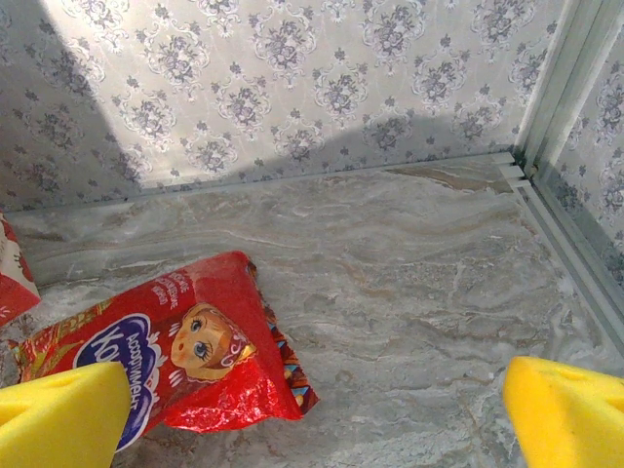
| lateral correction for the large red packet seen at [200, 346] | Left. |
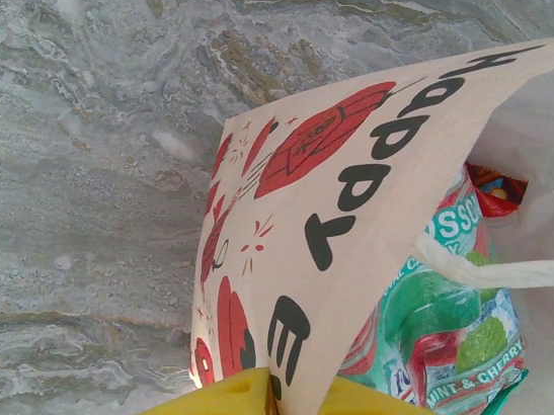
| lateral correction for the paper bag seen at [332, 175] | Right. |
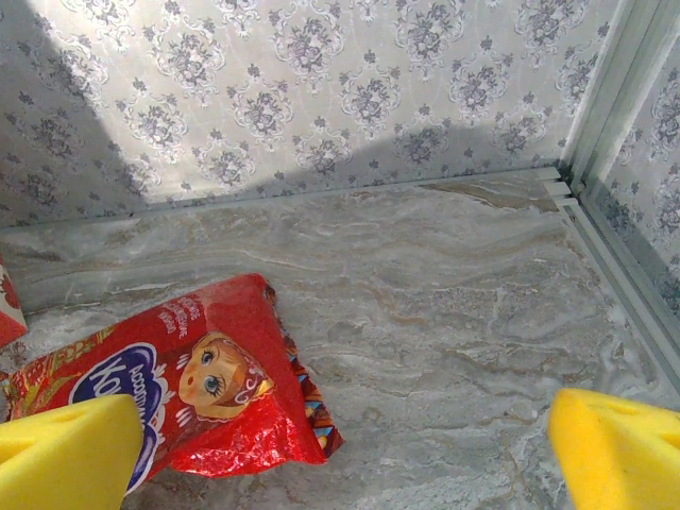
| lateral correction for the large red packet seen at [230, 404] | Left. |
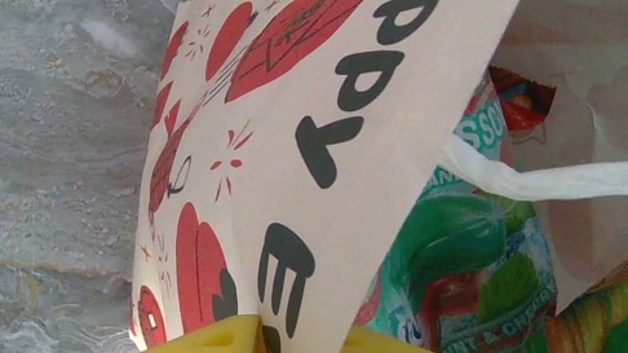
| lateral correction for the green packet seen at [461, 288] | Right. |
